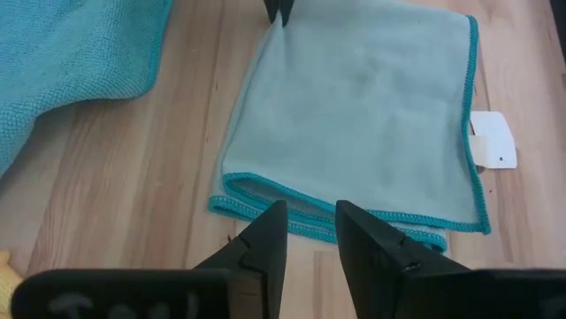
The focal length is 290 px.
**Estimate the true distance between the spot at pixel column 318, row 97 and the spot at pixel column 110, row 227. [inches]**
6.2

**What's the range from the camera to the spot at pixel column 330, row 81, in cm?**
21.5

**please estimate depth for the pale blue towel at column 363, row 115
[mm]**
213

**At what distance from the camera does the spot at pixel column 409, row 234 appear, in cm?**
19.4

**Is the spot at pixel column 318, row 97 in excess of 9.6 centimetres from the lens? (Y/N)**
Y

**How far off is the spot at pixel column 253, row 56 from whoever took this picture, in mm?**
209

